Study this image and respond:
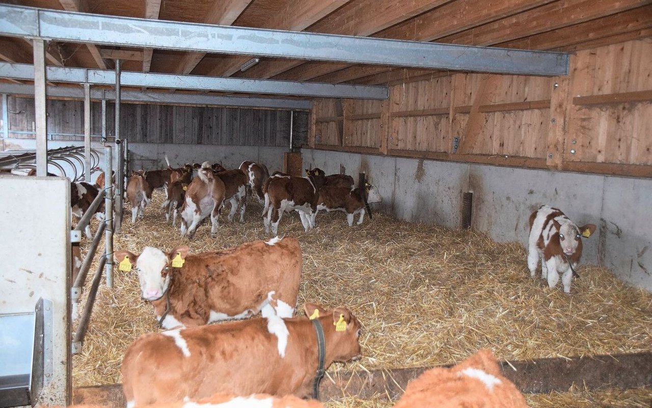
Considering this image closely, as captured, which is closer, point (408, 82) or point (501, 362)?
point (501, 362)

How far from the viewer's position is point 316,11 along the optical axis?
5473 millimetres

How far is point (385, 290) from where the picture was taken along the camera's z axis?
6.77m

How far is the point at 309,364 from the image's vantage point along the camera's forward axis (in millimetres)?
3799

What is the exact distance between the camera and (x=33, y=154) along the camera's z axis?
7352 mm

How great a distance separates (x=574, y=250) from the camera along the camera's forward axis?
21.7ft

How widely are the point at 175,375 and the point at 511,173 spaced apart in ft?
24.5

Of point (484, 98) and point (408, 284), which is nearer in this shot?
point (408, 284)

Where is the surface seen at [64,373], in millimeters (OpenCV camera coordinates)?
(-1683, 1092, 3238)

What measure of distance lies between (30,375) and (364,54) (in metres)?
4.44

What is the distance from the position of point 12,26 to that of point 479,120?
8186 mm

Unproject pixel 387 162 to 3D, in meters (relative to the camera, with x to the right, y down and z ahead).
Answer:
(1.66, -1.10, 13.48)

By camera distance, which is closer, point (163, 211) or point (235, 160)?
point (163, 211)

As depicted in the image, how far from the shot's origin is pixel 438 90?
11.5 metres

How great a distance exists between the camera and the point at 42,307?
3.15 m

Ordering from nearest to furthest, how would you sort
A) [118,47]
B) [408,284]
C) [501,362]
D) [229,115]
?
[501,362]
[408,284]
[118,47]
[229,115]

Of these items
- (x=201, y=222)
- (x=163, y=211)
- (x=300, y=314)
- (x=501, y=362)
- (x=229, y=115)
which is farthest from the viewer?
(x=229, y=115)

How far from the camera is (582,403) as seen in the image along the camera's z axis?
436 centimetres

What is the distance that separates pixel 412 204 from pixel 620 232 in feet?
18.9

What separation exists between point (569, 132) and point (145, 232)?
8.13 metres

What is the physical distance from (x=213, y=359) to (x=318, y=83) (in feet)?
28.3

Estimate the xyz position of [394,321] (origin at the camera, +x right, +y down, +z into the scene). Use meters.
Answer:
(0.78, 1.34, 5.74)

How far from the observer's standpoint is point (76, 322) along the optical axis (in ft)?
17.1
